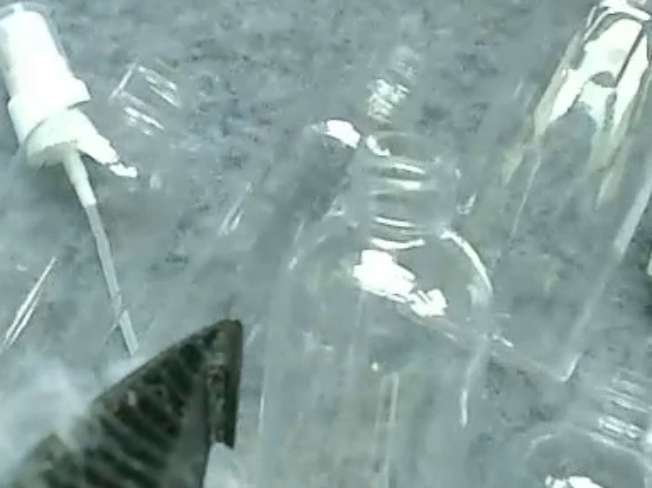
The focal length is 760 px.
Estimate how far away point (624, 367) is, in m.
0.186
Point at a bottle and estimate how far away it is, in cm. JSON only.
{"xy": [375, 333], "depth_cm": 19.8}
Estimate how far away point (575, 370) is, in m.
0.188
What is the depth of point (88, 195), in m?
0.215
